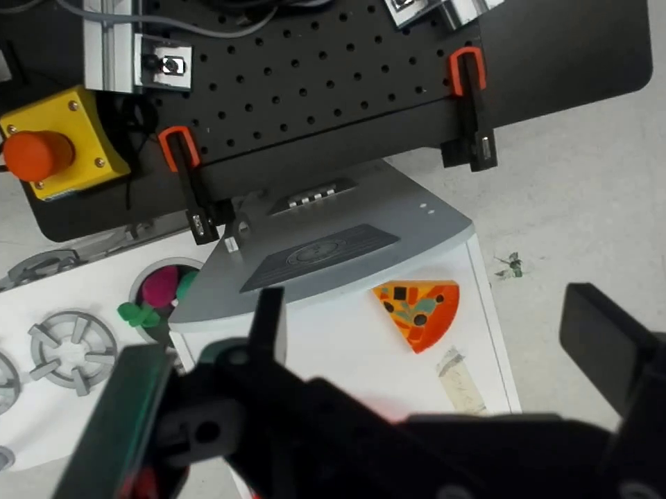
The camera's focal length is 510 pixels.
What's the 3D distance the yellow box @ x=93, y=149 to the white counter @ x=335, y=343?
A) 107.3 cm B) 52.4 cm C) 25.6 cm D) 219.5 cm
C

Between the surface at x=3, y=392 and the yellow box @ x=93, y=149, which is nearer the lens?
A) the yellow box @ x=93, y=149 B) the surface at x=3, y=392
A

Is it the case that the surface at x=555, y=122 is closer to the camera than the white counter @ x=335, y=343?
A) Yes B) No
B

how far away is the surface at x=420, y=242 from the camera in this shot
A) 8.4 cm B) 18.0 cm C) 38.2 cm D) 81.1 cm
C

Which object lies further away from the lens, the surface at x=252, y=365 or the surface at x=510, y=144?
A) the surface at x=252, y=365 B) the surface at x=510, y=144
B

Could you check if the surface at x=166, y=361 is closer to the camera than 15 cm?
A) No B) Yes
B

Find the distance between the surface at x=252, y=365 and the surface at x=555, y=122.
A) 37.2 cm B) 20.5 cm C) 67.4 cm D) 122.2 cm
D

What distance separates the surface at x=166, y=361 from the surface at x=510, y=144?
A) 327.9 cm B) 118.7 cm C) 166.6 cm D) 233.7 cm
B

